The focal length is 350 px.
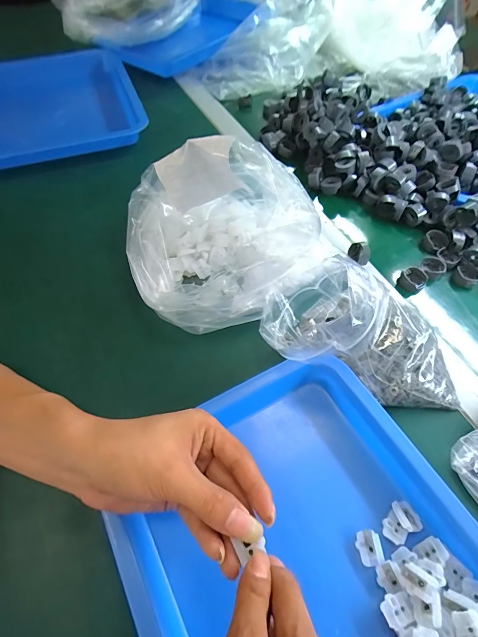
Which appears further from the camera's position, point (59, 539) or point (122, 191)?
point (122, 191)

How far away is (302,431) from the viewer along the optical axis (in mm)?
303

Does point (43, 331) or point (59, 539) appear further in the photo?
point (43, 331)

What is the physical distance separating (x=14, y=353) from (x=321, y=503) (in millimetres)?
312

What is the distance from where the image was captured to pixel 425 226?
17.93 inches

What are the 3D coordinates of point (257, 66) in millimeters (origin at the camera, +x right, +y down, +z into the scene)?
(34, -455, 628)

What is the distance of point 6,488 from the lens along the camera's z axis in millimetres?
270

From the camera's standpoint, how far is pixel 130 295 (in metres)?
0.384

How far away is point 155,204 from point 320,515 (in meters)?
0.327

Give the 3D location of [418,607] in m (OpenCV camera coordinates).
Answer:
(0.117, 0.189, 0.226)

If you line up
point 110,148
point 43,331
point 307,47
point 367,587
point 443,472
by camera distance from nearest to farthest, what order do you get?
point 367,587, point 443,472, point 43,331, point 110,148, point 307,47

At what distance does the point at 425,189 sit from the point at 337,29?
1.458 ft

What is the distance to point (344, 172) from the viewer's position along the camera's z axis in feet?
1.580

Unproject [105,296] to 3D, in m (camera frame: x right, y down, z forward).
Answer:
(-0.149, -0.024, 0.388)

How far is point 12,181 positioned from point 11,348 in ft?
0.921

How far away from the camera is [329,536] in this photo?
0.861 ft

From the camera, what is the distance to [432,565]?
9.34 inches

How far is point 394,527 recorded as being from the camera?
0.257 meters

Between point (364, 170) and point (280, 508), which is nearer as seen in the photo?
point (280, 508)

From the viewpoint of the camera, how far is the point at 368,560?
0.247 m

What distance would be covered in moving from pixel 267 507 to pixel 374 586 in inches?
4.39

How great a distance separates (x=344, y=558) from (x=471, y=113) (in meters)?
0.605

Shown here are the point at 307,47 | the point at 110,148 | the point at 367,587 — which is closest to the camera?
the point at 367,587
